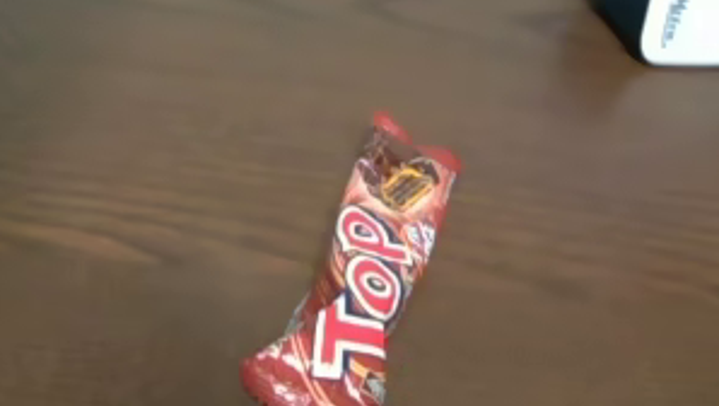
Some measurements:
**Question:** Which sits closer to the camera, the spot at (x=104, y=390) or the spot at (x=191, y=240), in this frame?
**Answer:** The spot at (x=104, y=390).

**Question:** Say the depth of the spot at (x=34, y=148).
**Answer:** 36.6 centimeters.

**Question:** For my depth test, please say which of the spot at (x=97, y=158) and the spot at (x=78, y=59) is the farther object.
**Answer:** The spot at (x=78, y=59).

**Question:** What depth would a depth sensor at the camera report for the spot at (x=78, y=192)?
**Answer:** 34.9 centimeters.

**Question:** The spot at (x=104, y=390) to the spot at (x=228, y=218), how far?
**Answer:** 9.7 centimeters.

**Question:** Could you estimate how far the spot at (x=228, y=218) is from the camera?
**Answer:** 34.7 centimeters.

